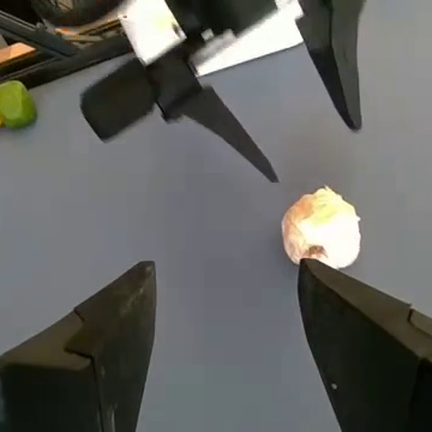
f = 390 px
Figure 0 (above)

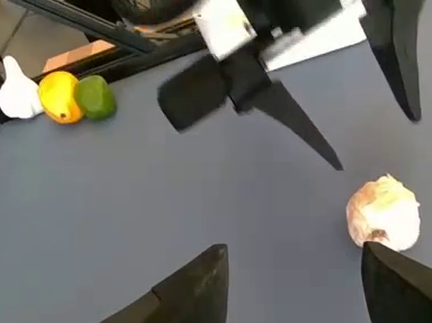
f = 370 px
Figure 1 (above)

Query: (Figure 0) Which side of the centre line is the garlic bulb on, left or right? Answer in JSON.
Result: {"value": "right"}
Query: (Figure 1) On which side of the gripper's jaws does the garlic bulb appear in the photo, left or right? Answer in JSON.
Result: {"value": "right"}
